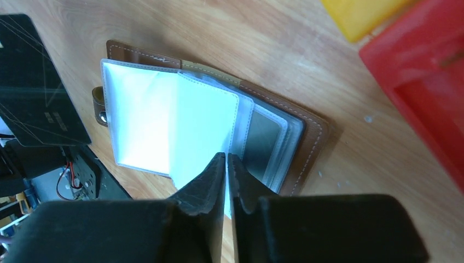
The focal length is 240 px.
Is the holder near (312, 137)'s pixel x-coordinate less than half the image width? Answer: no
After a left-right mirror of this image, would the part of the holder near (312, 137) sit in the right or left half? Answer: left
